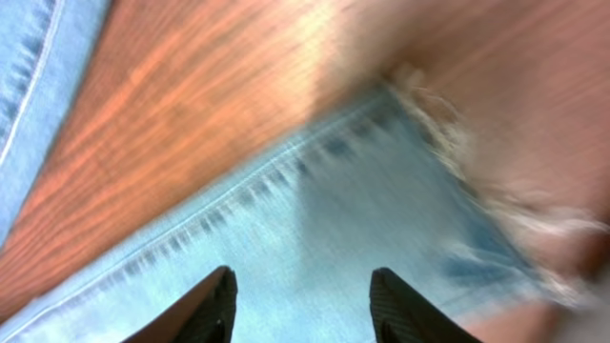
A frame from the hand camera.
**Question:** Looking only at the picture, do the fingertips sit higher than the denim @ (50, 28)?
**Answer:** No.

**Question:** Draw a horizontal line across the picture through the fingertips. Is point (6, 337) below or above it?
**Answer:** In the picture, point (6, 337) is below the fingertips.

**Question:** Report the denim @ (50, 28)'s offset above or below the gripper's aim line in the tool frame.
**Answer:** Go 7.2 centimeters up.

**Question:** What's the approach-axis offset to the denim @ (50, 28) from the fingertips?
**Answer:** 9.4 centimeters ahead.

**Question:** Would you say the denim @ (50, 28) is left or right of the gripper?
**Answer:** Hmm, left.

